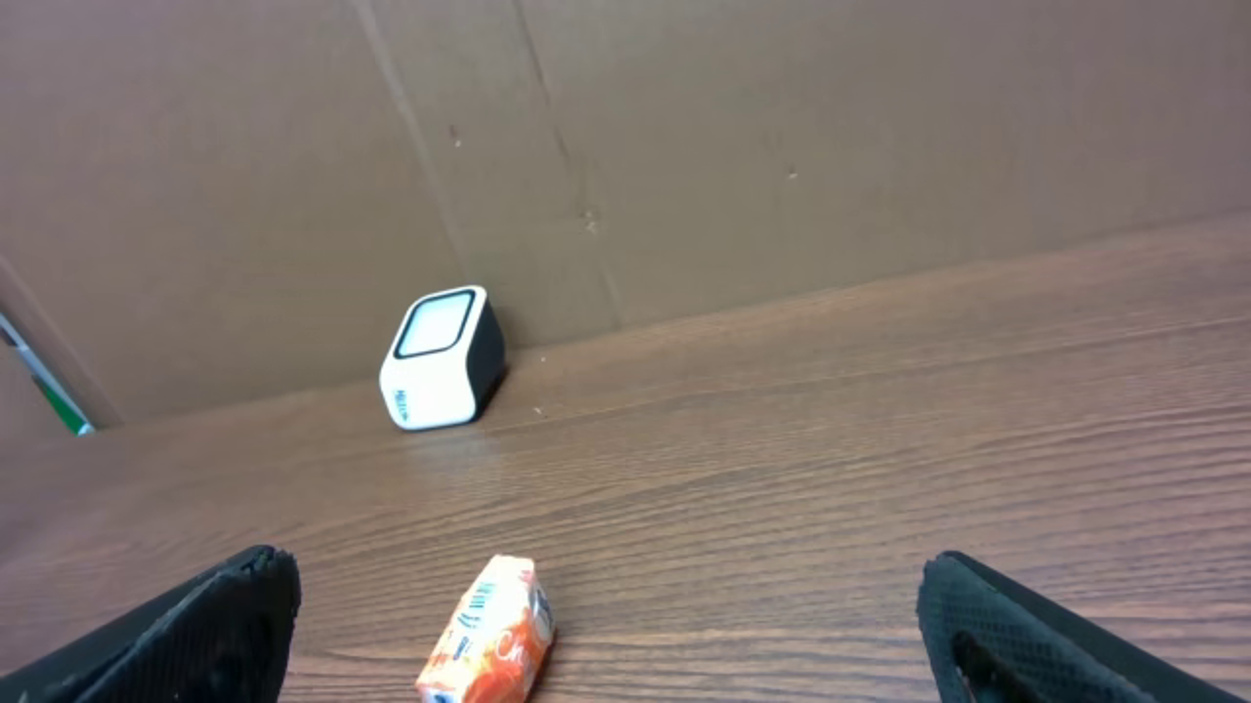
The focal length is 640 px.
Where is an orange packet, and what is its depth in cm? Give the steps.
Location: (493, 645)
Endpoints: (452, 617), (538, 665)
Apparent span = √((538 - 452)² + (665 - 617)²) = 98 px
Actual span ≈ 4.6 cm
Depth = focal length × actual span / apparent span = 640 × 4.6 / 98 = 30.0 cm
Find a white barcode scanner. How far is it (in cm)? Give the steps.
Location: (440, 373)
Endpoints: (380, 371), (503, 347)
Apparent span = √((503 - 380)² + (371 - 347)²) = 125 px
Actual span ≈ 11.7 cm
Depth = focal length × actual span / apparent span = 640 × 11.7 / 125 = 59.9 cm
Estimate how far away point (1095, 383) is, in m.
0.380
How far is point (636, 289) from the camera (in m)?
0.645
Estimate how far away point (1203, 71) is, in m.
0.476
